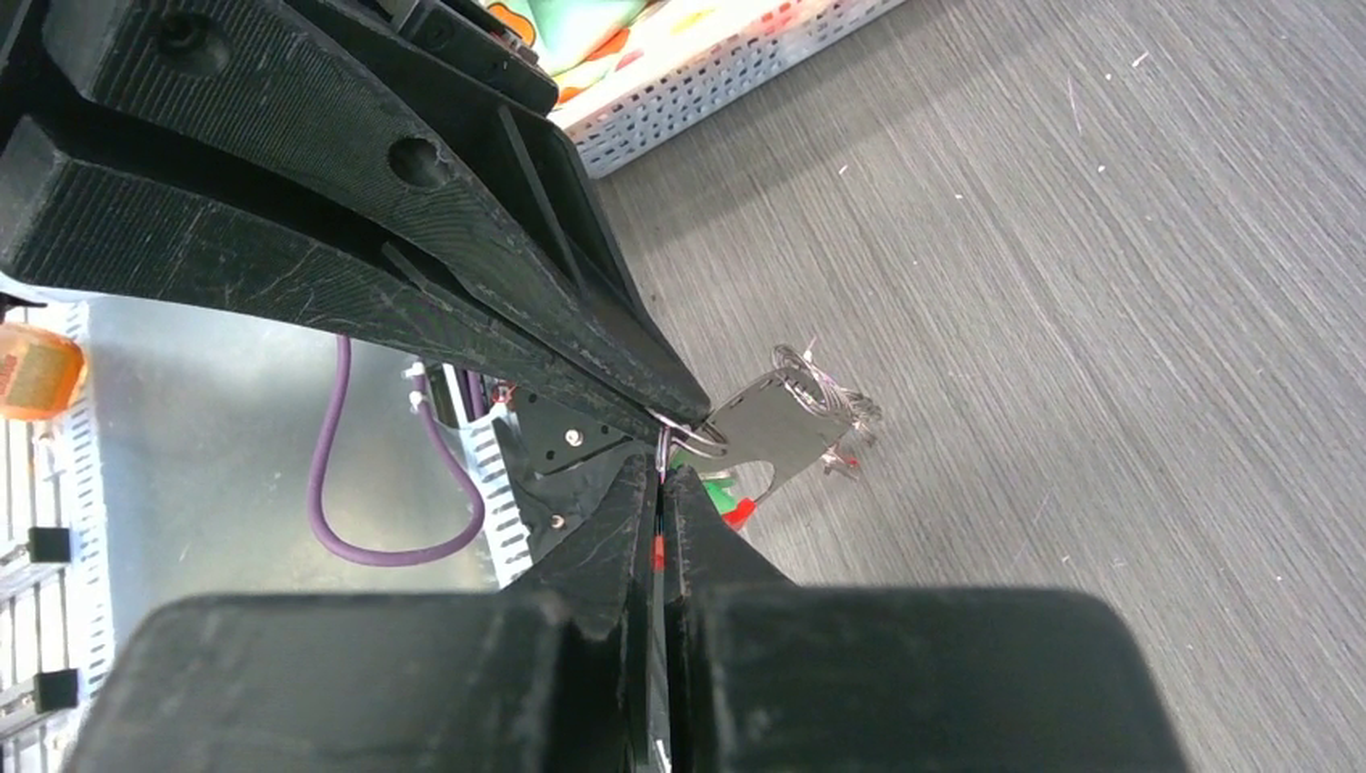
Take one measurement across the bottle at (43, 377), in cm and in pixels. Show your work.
Physical span ≈ 7.7 cm
Edges: (43, 329), (43, 419)
Apparent span = 419 − 329 = 90 px
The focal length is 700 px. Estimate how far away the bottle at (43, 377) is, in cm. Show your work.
Depth = focal length × physical span / apparent span = 700 × 7.7 / 90 = 59.9 cm
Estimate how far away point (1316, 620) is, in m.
0.305
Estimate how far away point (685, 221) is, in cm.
45.0
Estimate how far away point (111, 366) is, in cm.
60.1
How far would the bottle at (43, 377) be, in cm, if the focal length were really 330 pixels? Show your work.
Depth = focal length × physical span / apparent span = 330 × 7.7 / 90 = 28.2 cm
